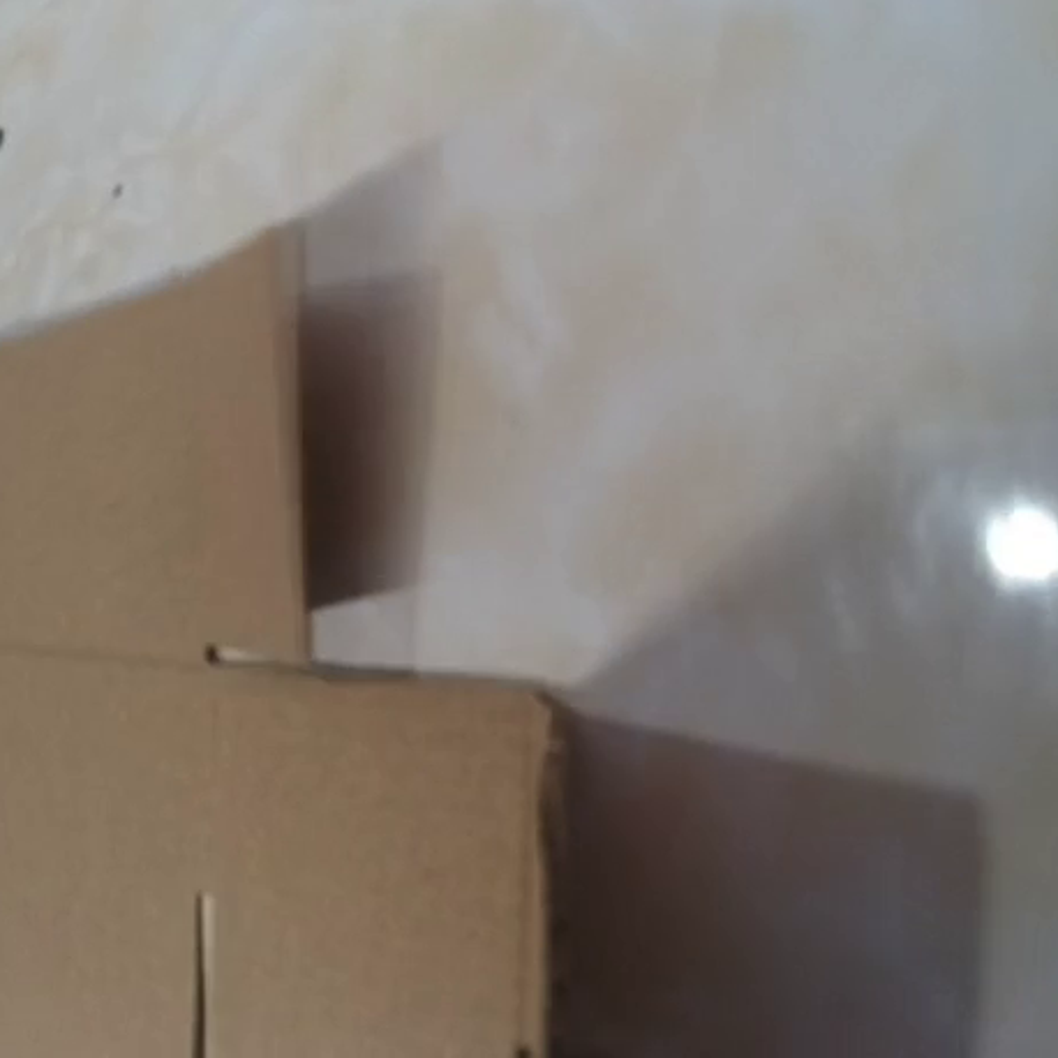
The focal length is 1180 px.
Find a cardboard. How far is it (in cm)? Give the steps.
Location: (114, 513)
Opposite edges: (114, 303), (118, 654)
Span in the image = √((118 − 114)² + (654 − 303)²) = 351 px
Actual span ≈ 5.9 cm
Distance from the camera = focal length × actual span / span in the image = 1180 × 5.9 / 351 = 19.8 cm
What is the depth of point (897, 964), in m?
0.106
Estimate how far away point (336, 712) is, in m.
0.153
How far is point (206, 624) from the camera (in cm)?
17.2
